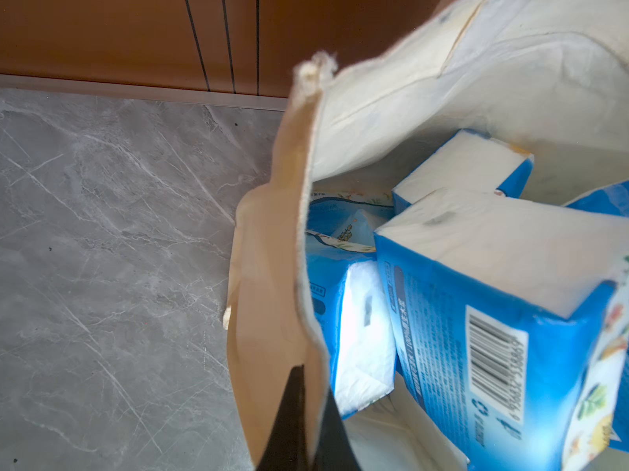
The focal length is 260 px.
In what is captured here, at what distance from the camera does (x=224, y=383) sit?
0.316 m

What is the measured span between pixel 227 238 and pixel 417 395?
27.0 cm

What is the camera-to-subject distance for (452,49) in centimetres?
9.8

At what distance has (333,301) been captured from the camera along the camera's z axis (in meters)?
0.143

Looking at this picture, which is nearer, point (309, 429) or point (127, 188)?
point (309, 429)

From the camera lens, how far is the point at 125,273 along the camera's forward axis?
316mm

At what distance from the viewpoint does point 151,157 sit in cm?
34.6

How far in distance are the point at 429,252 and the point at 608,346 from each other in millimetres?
68

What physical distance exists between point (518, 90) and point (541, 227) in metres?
0.095

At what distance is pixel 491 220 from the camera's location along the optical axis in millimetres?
122

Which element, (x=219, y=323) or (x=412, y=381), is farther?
(x=219, y=323)

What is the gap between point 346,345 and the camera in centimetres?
15.0

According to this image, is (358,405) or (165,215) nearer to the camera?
(358,405)

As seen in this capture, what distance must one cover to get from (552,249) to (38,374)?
1.480 feet

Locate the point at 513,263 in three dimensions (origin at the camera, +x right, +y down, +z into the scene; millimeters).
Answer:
(77, 10, 103)

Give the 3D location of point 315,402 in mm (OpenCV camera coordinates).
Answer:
(0, 42, 71)

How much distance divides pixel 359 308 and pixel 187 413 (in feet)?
0.902

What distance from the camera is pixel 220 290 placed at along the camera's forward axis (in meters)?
0.334

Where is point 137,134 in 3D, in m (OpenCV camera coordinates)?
(-0.237, -0.128, 0.349)

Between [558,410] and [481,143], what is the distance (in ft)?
0.515

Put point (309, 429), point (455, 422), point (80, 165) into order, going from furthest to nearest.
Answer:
point (80, 165)
point (455, 422)
point (309, 429)

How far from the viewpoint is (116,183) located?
1.092 ft

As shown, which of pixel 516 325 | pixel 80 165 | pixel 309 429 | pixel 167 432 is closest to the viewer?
pixel 309 429
